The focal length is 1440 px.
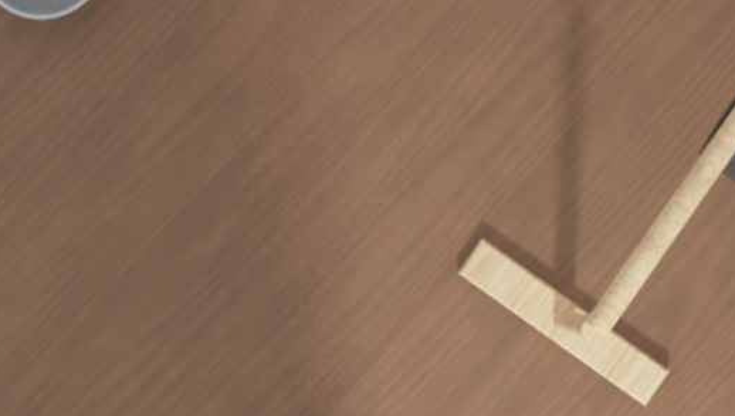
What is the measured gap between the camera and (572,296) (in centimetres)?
102.9

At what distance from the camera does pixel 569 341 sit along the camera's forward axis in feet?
3.333

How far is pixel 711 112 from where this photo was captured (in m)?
1.032

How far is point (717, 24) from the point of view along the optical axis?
1036 millimetres

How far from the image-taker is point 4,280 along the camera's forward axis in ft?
3.431

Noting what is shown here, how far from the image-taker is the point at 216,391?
1036mm

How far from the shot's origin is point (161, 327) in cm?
104.0

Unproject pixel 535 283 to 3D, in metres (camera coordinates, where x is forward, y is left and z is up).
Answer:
(1.019, -0.119, -0.053)

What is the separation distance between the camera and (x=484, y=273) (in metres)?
1.021

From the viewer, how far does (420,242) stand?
1036 millimetres

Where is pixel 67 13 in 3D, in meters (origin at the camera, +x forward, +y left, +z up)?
(1.020, 0.214, 0.138)
